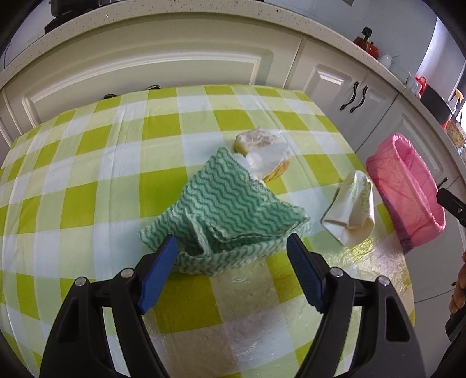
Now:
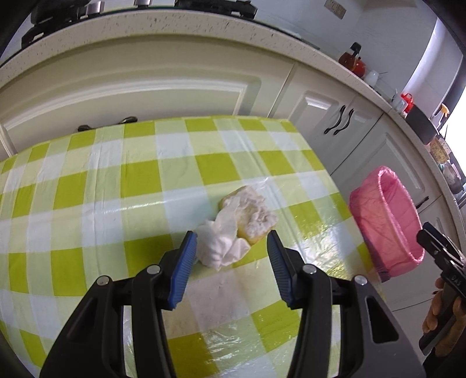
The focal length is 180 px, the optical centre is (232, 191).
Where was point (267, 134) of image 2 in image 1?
[282, 100]
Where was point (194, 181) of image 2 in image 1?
[211, 128]
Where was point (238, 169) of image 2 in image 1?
[254, 122]
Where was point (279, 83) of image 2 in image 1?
[290, 56]
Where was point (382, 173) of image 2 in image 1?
[397, 138]
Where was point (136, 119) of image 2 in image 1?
[159, 87]
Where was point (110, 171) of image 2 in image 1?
[133, 122]
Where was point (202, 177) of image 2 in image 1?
[219, 125]
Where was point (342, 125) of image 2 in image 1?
[358, 102]
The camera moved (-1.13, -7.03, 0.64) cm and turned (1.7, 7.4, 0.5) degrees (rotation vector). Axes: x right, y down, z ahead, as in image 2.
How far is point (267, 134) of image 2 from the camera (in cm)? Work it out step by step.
Same point in image 1: (282, 100)
Lens distortion: too large to triangulate
Estimated depth ≈ 35.1 cm
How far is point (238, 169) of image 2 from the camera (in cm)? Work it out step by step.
Same point in image 1: (254, 122)
Lens distortion: too large to triangulate
Estimated depth ≈ 27.2 cm
